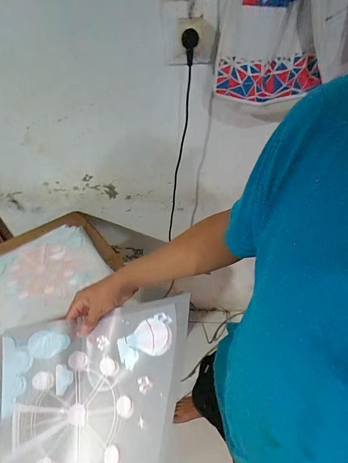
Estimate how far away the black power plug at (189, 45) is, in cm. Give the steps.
Edge pixels: (196, 31), (187, 64)
True span ≈ 7.7 cm
Apparent span = √((196 − 187)² + (64 − 31)²) = 34 px
Focal length ≈ 280 px
Depth = focal length × true span ÷ apparent span = 280 × 7.7 ÷ 34 = 63.4 cm
